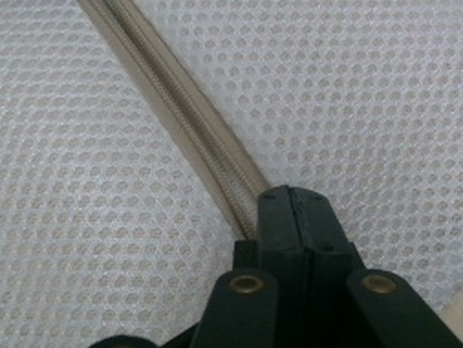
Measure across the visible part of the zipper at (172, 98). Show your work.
Physical size ≈ 1.3 cm
Opposite edges: (154, 111), (196, 82)
Size in the image = √((196 − 154)² + (111 − 82)²) = 51 px
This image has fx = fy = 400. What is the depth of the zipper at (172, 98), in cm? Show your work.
Distance = focal length × physical size ÷ size in the image = 400 × 1.3 ÷ 51 = 10.2 cm
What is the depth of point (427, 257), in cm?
10.1
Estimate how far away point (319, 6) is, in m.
0.12
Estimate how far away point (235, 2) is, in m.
0.12
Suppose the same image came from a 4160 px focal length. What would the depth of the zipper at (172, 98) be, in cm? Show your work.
Distance = focal length × physical size ÷ size in the image = 4160 × 1.3 ÷ 51 = 106.0 cm
